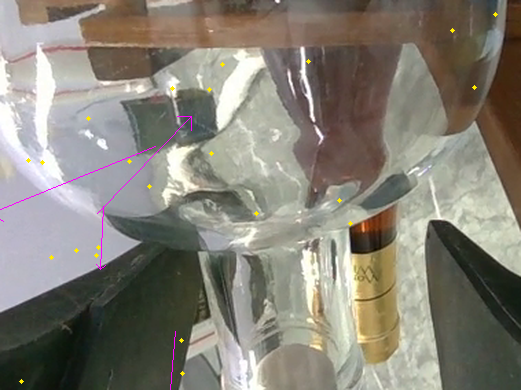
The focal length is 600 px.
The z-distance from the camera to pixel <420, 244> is 44.2 cm.
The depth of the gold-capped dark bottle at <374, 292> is 25.3 cm.
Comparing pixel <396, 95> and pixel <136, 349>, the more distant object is pixel <136, 349>.
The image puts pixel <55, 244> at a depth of 103.1 cm.
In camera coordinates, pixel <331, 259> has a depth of 12.1 cm.
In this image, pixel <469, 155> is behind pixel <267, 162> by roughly 28.8 cm.
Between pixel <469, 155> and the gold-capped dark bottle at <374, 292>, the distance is 15.9 cm.
